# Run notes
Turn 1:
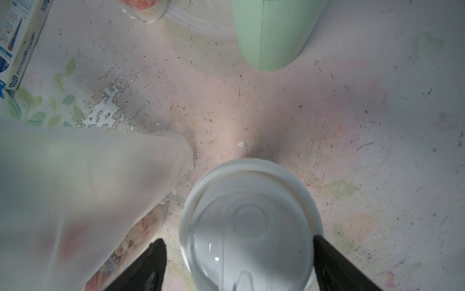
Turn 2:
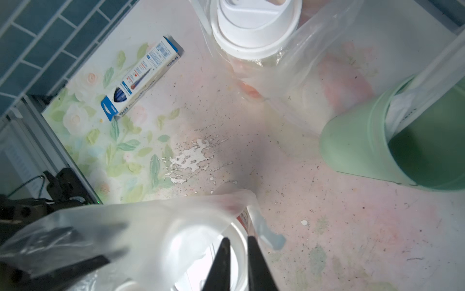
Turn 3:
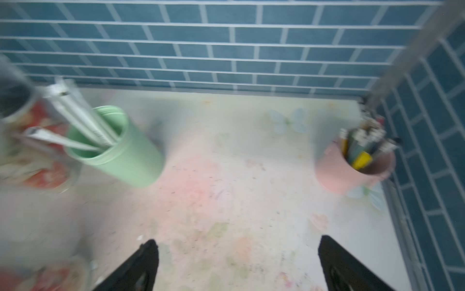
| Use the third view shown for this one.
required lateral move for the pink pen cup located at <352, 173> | right |
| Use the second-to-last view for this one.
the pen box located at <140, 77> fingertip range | 0.374 m |
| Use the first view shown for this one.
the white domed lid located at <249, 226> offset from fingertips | 0.007 m to the right / 0.016 m up / 0.002 m back |
